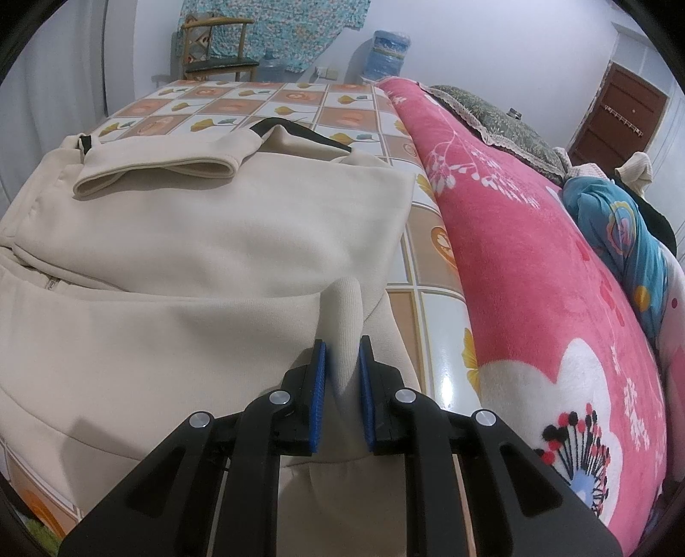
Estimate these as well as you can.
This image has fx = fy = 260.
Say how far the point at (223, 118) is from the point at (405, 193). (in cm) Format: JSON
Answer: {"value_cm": 29.8}
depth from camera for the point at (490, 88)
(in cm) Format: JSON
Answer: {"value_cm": 138.8}
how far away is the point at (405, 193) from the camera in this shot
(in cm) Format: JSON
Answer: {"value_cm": 21.3}
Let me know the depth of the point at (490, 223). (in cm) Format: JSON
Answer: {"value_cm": 21.3}
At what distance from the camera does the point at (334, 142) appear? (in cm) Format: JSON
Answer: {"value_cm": 25.0}
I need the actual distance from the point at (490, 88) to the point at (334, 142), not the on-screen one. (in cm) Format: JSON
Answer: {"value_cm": 213.8}
